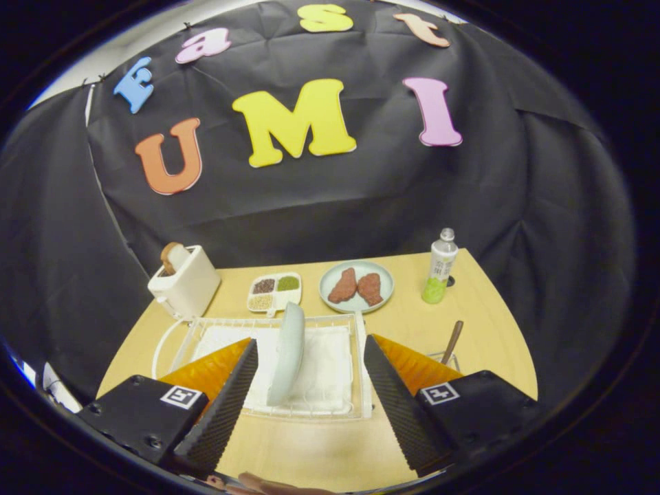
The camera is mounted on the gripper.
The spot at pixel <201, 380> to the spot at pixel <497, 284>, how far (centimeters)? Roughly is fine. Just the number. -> 119
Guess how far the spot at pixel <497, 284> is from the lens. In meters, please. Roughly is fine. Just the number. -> 0.84
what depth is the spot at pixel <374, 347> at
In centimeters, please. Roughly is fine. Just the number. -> 13
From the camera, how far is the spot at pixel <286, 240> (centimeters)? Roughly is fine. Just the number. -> 77
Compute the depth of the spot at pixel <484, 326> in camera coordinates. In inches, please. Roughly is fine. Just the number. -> 16
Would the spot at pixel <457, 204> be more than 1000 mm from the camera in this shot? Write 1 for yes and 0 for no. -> 0
